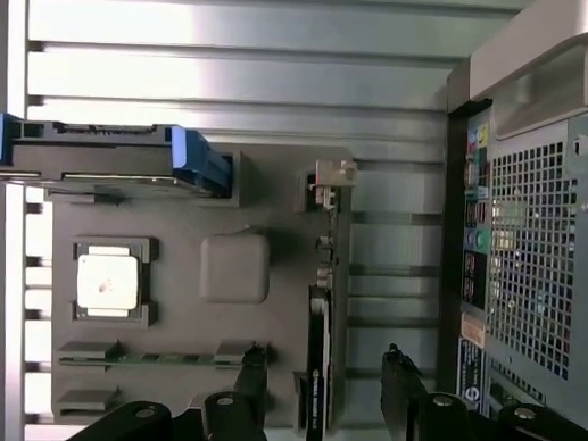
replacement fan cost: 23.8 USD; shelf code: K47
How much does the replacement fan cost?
The replacement fan costs 23.8 USD.
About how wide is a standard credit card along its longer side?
A standard credit card is about 85.6 millimetres along its longer side.
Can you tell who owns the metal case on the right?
No, I can't tell that.
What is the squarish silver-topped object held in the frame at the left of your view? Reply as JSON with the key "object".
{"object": "computer processor (CPU)"}
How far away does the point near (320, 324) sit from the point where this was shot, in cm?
25.8 cm
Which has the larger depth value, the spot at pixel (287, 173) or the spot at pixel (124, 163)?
the spot at pixel (287, 173)
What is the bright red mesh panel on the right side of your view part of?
The mesh panel is grey rather than red, and it looks like part of a computer case.
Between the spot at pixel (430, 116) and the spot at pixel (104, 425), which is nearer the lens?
the spot at pixel (104, 425)
